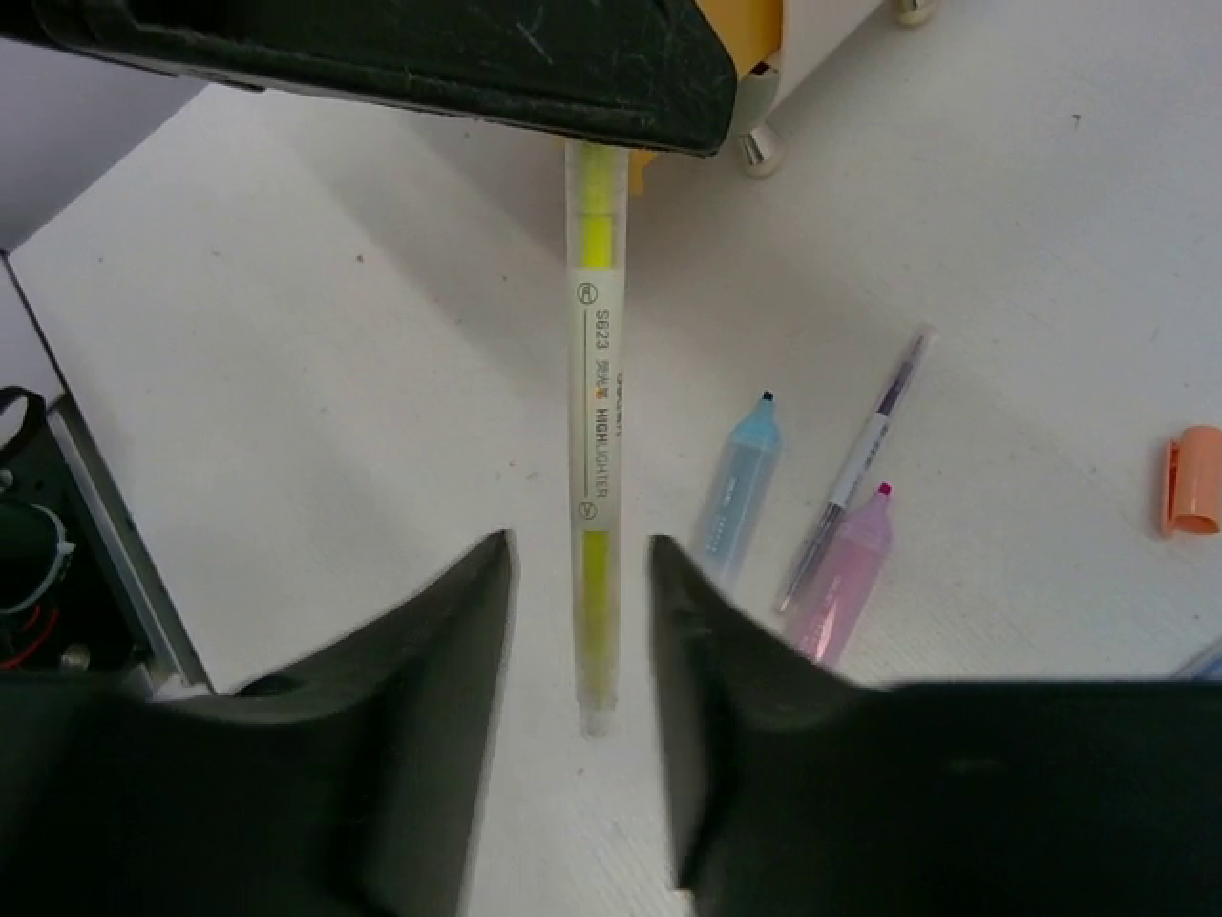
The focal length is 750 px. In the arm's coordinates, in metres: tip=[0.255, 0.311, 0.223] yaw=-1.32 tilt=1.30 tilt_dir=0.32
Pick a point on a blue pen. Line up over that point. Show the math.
Blue pen: at (739, 486)
Where the gripper would land: (718, 683)
Offset right in the image: about 0.016 m
Offset up in the image: about 0.086 m
Image right, in the arm's axes = (cos(yaw), sin(yaw)) = (cos(-1.32), sin(-1.32)) = (0.248, -0.969)
Image up, in the arm's axes = (-sin(yaw), cos(yaw)) = (0.969, 0.248)
Move = offset right * image right + offset up * image up = 0.016 * (0.248, -0.969) + 0.086 * (0.969, 0.248) = (0.087, 0.006) m
Target = tip + move = (0.255, 0.311) + (0.087, 0.006) = (0.342, 0.317) m
Distance to move = sqrt(0.087^2 + 0.006^2) = 0.087 m
Lined up already (within 0.02 m)? 0.087 >= 0.02, so no
